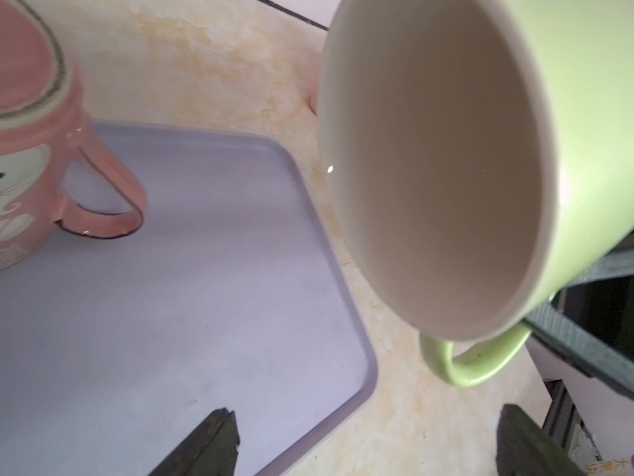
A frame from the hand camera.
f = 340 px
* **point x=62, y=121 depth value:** 0.15 m
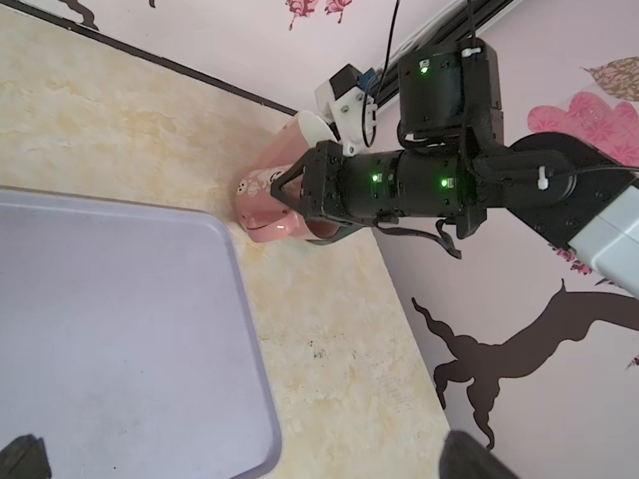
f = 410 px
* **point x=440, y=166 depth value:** 0.34 m
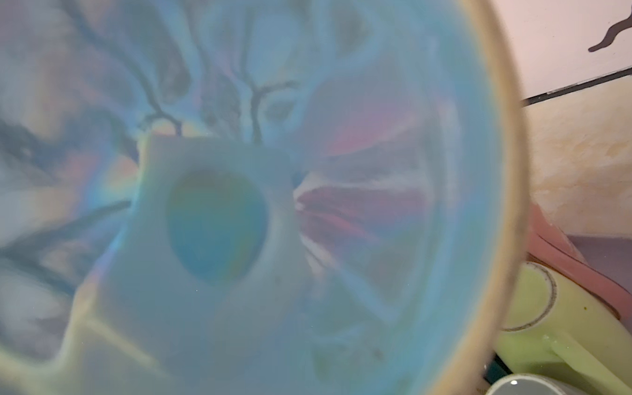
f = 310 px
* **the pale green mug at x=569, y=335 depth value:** 0.23 m
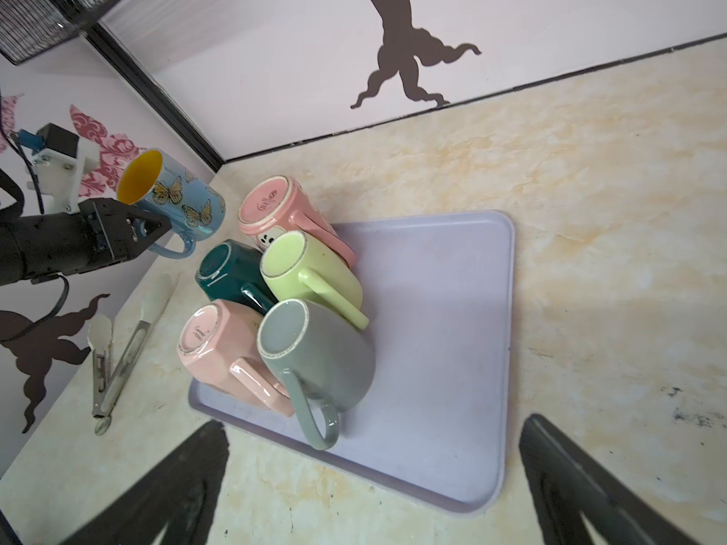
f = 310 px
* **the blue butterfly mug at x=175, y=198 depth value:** 0.43 m
